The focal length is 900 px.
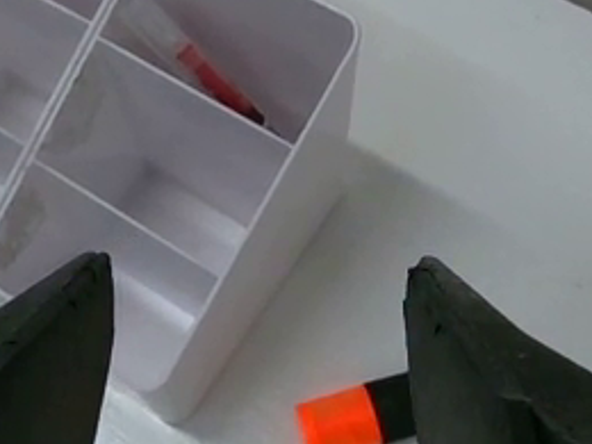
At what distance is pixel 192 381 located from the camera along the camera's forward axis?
366 mm

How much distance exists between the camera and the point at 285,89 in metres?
0.39

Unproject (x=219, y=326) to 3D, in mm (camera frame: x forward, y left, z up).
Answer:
(359, 30, -41)

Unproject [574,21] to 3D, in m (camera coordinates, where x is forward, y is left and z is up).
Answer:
(0.482, -0.152, 0.110)

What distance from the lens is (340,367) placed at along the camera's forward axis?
410mm

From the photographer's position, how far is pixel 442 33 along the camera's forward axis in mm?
481

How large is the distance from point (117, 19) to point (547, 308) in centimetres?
23.3

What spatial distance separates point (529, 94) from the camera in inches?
18.30

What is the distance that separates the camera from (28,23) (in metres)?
0.39

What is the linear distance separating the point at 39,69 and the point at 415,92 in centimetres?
19.1

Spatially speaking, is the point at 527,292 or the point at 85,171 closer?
the point at 85,171

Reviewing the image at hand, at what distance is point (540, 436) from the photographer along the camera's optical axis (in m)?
0.08

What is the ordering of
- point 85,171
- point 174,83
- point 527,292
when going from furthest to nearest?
point 527,292, point 85,171, point 174,83

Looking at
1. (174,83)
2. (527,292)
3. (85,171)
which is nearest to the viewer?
(174,83)

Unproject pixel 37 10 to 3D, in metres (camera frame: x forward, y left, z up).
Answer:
(0.365, 0.107, 0.088)

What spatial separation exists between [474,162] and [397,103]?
51mm

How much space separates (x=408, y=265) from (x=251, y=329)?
0.08m

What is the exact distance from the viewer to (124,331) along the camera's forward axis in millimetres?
414

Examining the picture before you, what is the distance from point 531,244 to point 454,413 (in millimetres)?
340

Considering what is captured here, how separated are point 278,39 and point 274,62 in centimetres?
1.8

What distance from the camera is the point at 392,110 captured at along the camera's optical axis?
0.46m

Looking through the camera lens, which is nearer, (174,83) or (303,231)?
(174,83)
